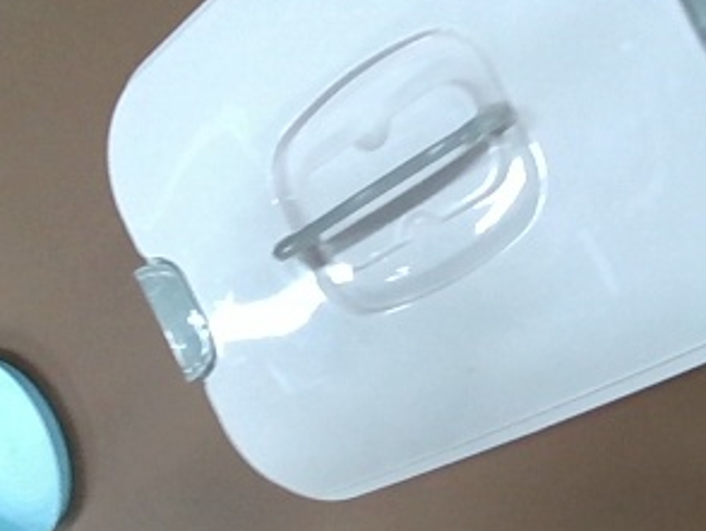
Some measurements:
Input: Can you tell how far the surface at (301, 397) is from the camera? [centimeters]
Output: Along the camera's viewing axis, the surface at (301, 397) is 45.8 cm out.
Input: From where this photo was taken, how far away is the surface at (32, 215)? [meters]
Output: The surface at (32, 215) has a depth from the camera of 0.801 m.
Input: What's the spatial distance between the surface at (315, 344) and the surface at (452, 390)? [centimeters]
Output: The surface at (452, 390) lies at a distance from the surface at (315, 344) of about 7.5 cm.
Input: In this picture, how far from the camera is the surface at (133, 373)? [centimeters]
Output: The surface at (133, 373) appears at a camera distance of 76.6 cm.
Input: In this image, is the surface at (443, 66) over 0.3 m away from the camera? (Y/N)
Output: Y.
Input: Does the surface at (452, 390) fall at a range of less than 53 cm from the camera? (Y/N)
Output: Y.
